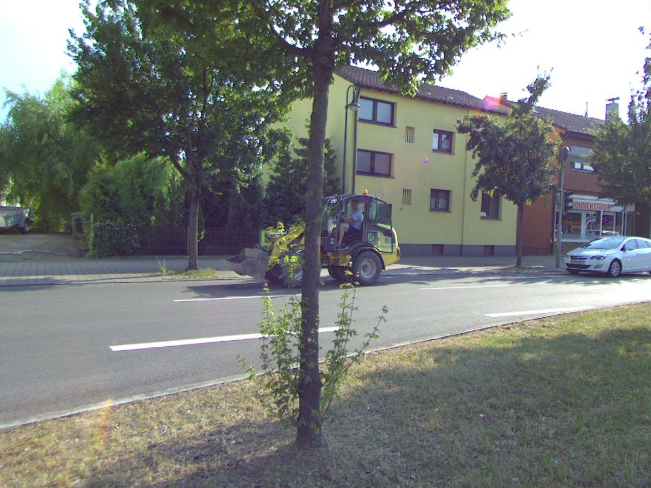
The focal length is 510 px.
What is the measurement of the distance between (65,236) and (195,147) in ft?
31.8

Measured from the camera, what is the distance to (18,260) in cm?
1518

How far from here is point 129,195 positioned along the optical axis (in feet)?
69.6

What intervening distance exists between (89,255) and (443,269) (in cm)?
1186

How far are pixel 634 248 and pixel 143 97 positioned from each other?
17.6 m

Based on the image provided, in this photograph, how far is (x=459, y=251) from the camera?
25.3 m

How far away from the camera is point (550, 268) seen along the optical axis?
19.9 m

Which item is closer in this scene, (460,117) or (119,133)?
(119,133)

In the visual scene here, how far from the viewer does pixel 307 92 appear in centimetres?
301

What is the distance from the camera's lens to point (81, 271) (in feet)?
44.1

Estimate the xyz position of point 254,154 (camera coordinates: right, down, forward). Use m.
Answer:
(-2.13, -2.58, 15.39)

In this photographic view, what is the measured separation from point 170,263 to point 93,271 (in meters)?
2.60

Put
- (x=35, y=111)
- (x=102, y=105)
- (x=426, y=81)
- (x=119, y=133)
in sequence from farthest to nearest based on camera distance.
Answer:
1. (x=35, y=111)
2. (x=119, y=133)
3. (x=102, y=105)
4. (x=426, y=81)

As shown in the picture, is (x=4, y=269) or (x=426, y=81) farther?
(x=4, y=269)

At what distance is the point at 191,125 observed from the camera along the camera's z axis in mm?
15612

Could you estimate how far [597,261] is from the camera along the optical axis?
1813 cm

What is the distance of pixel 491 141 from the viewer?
19193mm

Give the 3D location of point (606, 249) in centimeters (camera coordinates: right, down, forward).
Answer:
(1013, 18, 1827)

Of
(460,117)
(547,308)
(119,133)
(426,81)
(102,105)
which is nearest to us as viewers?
(426,81)

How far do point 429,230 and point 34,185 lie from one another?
1889 cm

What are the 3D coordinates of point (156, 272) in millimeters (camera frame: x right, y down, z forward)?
(-4488, 726, 13701)

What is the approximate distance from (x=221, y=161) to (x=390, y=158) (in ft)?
33.5

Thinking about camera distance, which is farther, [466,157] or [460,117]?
[466,157]
